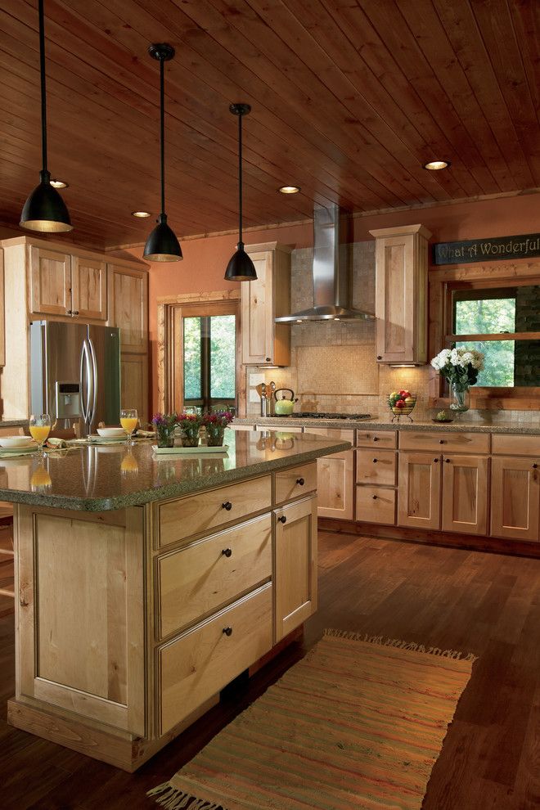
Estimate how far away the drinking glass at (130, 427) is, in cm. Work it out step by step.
Opposite edges: (129, 409), (129, 442)
True size ≈ 16.3 cm
Size in pixels = 442 − 409 = 33 px
Focal length ≈ 620 px
Distance = focal length × true size ÷ size in pixels = 620 × 16.3 ÷ 33 = 306.2 cm
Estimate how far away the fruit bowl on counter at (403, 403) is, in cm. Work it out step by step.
Opposite edges: (398, 390), (398, 420)
True size ≈ 25.4 cm
Size in pixels = 420 − 390 = 30 px
Distance = focal length × true size ÷ size in pixels = 620 × 25.4 ÷ 30 = 524.9 cm
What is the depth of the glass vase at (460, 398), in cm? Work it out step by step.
Opposite edges: (458, 381), (458, 413)
True size ≈ 25.4 cm
Size in pixels = 413 − 381 = 32 px
Distance = focal length × true size ÷ size in pixels = 620 × 25.4 ÷ 32 = 492.1 cm
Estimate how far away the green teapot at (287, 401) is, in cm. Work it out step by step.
Opposite edges: (286, 387), (286, 416)
True size ≈ 26.3 cm
Size in pixels = 416 − 387 = 29 px
Distance = focal length × true size ÷ size in pixels = 620 × 26.3 ÷ 29 = 562.3 cm
